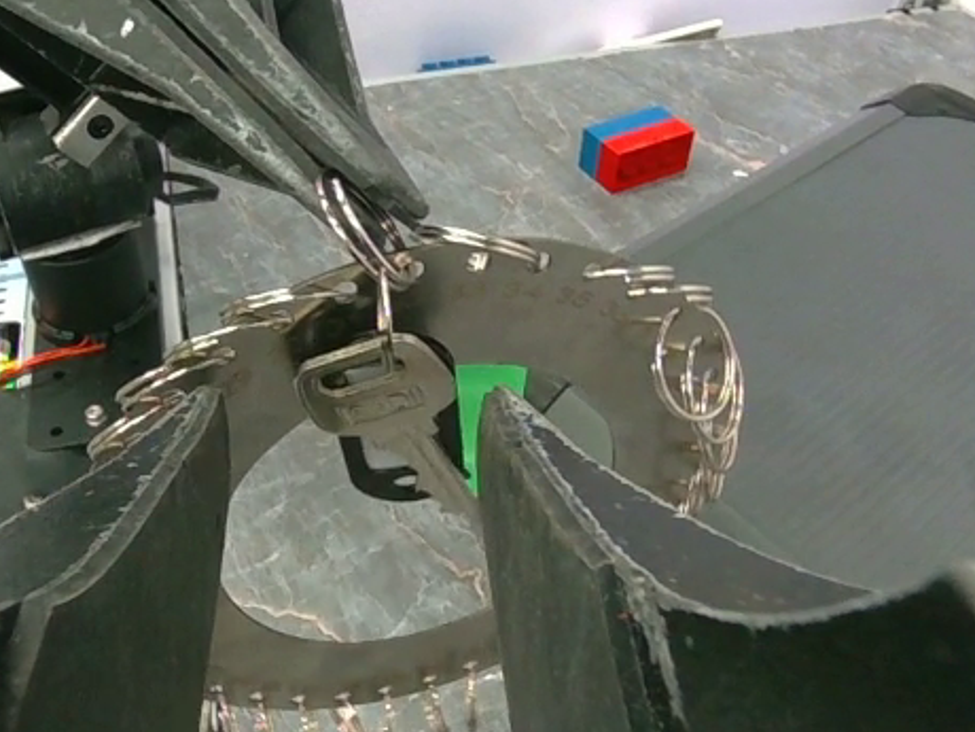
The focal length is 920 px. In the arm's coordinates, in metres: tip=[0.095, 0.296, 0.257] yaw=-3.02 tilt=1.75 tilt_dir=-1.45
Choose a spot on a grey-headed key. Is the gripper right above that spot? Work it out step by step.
Grey-headed key: at (376, 404)
Where the gripper would land: (365, 672)
Error right in the image ≈ 0.004 m
Error up in the image ≈ 0.008 m
Image right, in the arm's axes = (cos(yaw), sin(yaw)) = (cos(-3.02), sin(-3.02)) = (-0.993, -0.121)
Image up, in the arm's axes = (-sin(yaw), cos(yaw)) = (0.121, -0.993)
Move = error right × image right + error up × image up = 0.004 × (-0.993, -0.121) + 0.008 × (0.121, -0.993) = (-0.003, -0.008) m
New position = tip + move = (0.095, 0.296) + (-0.003, -0.008) = (0.092, 0.288) m
Distance to move = √((-0.003)² + (-0.008)²) = 0.009 m
Lined up (within 0.02 m)? 0.009 < 0.02, so yes
